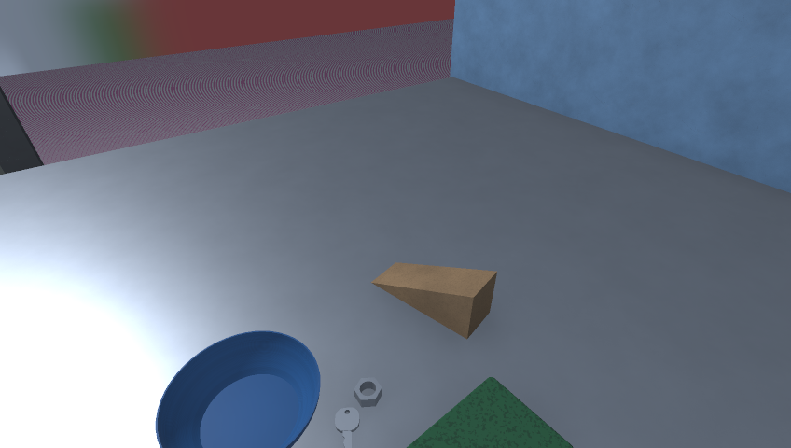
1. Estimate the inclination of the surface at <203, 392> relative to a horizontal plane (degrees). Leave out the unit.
49
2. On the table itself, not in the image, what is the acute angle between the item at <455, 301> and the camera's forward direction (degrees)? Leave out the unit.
51
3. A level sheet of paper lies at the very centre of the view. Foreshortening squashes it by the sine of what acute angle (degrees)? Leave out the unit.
35
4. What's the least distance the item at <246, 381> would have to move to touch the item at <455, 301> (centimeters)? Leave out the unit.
12
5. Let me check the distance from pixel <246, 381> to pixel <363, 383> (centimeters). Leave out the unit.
10
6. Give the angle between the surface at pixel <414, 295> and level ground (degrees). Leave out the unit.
90
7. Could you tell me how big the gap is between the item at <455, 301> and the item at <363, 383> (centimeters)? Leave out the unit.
9
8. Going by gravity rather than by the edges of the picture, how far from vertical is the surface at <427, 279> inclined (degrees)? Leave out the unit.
66
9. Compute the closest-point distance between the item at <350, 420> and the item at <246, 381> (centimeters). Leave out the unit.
2
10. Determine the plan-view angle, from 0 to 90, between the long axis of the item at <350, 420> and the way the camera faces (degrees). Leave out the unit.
5
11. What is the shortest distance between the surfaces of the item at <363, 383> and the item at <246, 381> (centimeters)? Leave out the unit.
3
